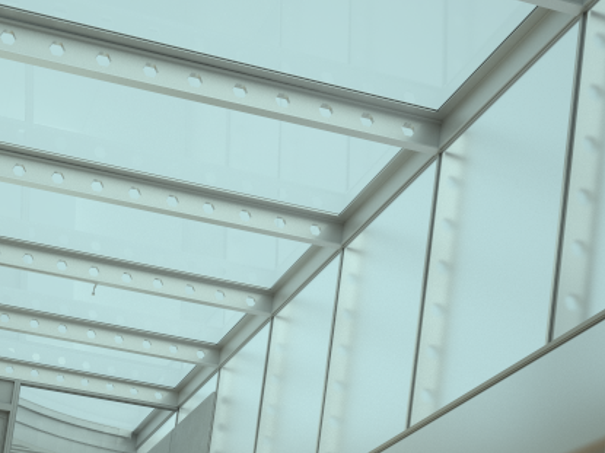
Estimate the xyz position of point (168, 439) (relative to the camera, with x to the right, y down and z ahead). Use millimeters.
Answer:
(-1576, 2403, 14929)

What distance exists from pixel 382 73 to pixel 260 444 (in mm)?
3930

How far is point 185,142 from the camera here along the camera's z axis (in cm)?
977

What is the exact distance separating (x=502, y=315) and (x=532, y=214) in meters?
0.56

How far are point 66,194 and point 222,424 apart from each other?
3.74 meters

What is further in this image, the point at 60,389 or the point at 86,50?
the point at 60,389

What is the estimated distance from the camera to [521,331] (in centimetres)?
727

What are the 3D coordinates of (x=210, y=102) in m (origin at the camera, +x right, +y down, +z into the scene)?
(-0.60, -0.75, 8.79)

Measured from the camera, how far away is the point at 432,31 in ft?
27.7

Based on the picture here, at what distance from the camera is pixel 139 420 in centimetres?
1489

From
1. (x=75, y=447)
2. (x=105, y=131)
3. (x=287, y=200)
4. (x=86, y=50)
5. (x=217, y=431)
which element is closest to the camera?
(x=86, y=50)

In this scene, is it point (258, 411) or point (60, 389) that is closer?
point (258, 411)

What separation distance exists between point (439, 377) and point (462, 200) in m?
1.18

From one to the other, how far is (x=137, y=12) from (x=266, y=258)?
11.8 feet

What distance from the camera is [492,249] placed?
797 centimetres

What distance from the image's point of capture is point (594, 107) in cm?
731

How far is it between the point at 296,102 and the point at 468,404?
5282 mm

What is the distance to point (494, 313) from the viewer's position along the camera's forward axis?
25.1 ft

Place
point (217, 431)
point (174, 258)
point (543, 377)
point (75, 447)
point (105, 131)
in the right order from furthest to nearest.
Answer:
1. point (75, 447)
2. point (217, 431)
3. point (174, 258)
4. point (105, 131)
5. point (543, 377)

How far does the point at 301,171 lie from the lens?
10.1m

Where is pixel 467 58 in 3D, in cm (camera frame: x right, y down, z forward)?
(101, -95, 868)

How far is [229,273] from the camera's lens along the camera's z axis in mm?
11905
